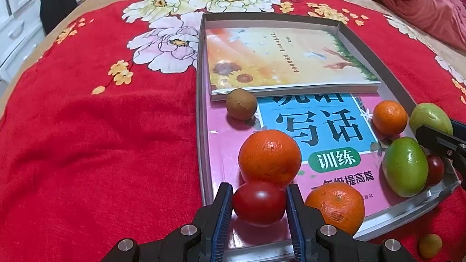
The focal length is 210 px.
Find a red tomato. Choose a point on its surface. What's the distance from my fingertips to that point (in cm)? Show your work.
Where the fingertips would meet: at (260, 190), depth ~ 13.1 cm
Red tomato: at (259, 202), depth ~ 10.6 cm
Forward = object depth - fingertip depth = 10.6 - 13.1 = -2.5 cm
Right of the fingertips ~ -0.1 cm
Down from the fingertips ~ 0.0 cm
Distance = sqrt(forward**2 + right**2 + down**2) = sqrt((-2.5)**2 + (-0.1)**2 + 0.0**2) = 2.5 cm
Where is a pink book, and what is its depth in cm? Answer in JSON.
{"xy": [358, 129], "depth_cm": 19.7}
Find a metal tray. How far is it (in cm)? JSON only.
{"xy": [201, 119], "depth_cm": 15.7}
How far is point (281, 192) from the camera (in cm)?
11.2
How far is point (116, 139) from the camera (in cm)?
16.7
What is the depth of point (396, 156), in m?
0.15
